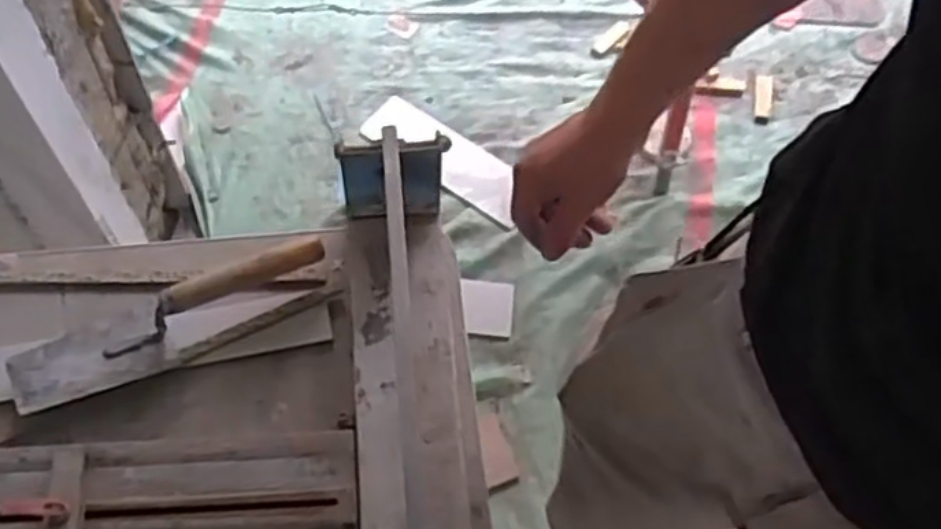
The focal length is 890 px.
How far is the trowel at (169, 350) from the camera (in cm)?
90.9
